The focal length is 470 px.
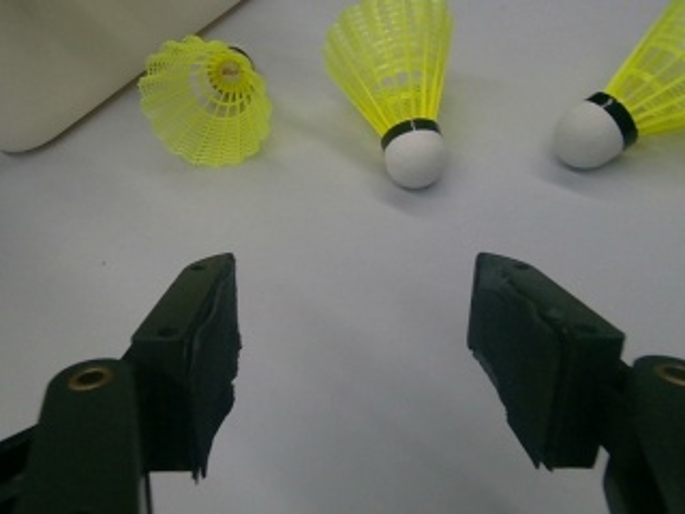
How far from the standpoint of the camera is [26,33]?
0.24 m

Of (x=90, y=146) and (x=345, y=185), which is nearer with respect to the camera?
(x=345, y=185)

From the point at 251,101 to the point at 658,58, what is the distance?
17.6 cm

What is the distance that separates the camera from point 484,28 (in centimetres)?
27.6

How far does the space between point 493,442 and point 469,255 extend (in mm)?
71

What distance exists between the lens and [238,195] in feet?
0.75

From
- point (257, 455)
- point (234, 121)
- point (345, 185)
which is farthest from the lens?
point (234, 121)

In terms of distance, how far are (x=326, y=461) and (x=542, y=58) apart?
22.7cm

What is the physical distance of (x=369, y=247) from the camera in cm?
19.8

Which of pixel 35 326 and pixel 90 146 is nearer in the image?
pixel 35 326

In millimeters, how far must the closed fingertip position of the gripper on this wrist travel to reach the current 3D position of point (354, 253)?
85

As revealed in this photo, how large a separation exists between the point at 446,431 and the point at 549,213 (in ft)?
0.33

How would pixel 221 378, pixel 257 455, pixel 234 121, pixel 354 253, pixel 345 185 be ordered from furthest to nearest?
1. pixel 234 121
2. pixel 345 185
3. pixel 354 253
4. pixel 257 455
5. pixel 221 378

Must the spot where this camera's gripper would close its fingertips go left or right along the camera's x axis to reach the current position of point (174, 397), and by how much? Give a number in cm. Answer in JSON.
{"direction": "left", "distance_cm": 2.8}

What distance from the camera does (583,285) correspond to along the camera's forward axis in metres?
0.17

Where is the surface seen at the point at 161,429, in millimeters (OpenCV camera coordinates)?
(-28, 26, 70)

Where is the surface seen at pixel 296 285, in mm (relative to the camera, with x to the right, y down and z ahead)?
(-19, 12, 193)

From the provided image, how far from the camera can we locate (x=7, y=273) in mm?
224

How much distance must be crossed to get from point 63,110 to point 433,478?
0.28 meters

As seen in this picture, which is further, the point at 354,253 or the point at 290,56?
the point at 290,56

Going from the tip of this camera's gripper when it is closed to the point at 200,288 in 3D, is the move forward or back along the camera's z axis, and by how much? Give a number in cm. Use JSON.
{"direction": "back", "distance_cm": 2.8}

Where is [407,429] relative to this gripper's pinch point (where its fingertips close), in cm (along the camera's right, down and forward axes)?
(1.9, 5.0, 4.1)

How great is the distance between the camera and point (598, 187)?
19.7cm

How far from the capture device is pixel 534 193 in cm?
20.1

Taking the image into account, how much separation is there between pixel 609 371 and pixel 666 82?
0.16 meters

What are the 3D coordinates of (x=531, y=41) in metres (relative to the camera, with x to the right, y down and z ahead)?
(0.104, -0.119, 0.261)

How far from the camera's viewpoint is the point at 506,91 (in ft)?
0.79
